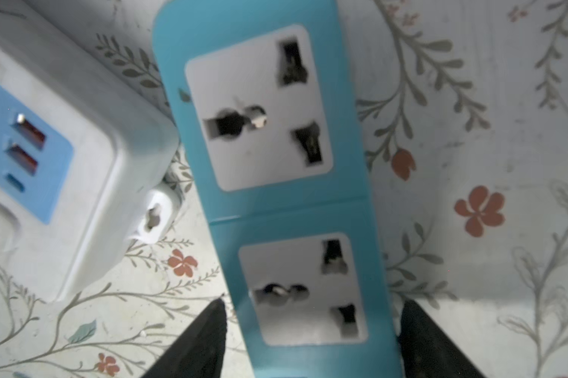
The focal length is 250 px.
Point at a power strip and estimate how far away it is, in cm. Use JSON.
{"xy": [257, 83], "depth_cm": 6.3}
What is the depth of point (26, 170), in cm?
8.5
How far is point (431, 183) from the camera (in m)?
0.091
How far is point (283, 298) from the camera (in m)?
0.078
